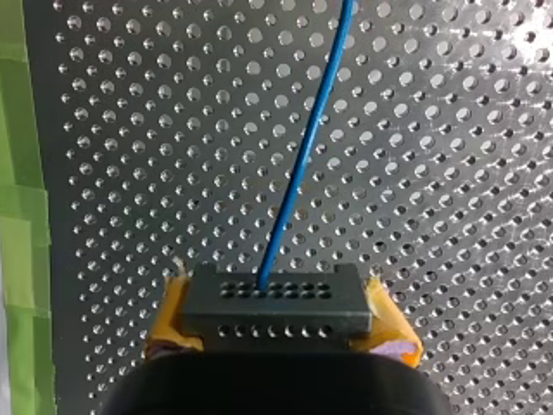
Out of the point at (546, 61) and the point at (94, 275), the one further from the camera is the point at (94, 275).
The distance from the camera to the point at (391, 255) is 39 cm.
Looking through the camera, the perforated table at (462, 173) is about 36 cm away.
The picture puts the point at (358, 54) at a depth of 34 cm.
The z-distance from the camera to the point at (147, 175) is 38 cm.
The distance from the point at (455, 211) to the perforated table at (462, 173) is 3 cm.
